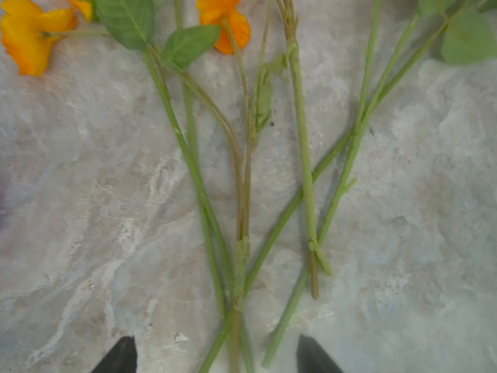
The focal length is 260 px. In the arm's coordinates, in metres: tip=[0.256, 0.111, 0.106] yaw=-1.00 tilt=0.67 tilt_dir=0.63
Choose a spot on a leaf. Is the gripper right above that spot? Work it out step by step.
Leaf: pixel (469, 44)
Going straight down, the gripper lands at: (219, 305)
Gap right in the picture ≈ 0.201 m
Gap up in the picture ≈ 0.187 m
Picture right, in the arm's axes = (cos(yaw), sin(yaw)) = (cos(-1.00), sin(-1.00)) = (0.540, -0.841)
Picture up, in the arm's axes = (-sin(yaw), cos(yaw)) = (0.841, 0.540)
Move = gap right × picture right + gap up × picture up = 0.201 × (0.540, -0.841) + 0.187 × (0.841, 0.540) = (0.266, -0.068) m
New position = tip + move = (0.256, 0.111) + (0.266, -0.068) = (0.522, 0.043) m
Length of the move = √(0.266² + (-0.068)²) = 0.275 m
Lined up (within 0.02 m)? 0.275 ≥ 0.02, so no
